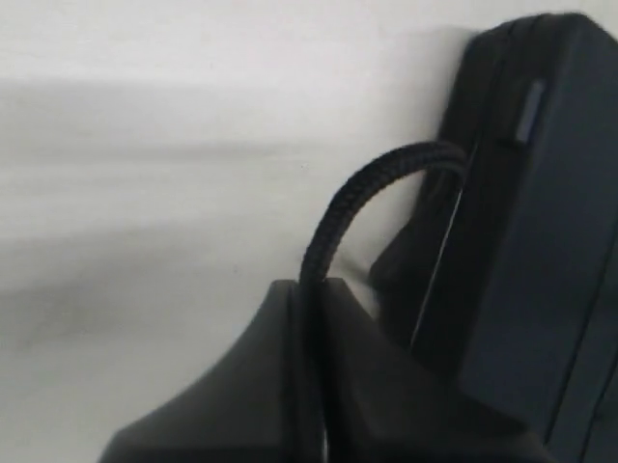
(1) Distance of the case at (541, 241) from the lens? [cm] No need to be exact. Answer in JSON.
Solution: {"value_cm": 21}
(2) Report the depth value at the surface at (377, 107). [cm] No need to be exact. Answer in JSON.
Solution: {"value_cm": 23}
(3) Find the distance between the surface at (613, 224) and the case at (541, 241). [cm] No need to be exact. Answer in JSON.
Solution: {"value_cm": 5}
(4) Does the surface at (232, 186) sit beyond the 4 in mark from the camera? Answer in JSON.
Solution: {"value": true}
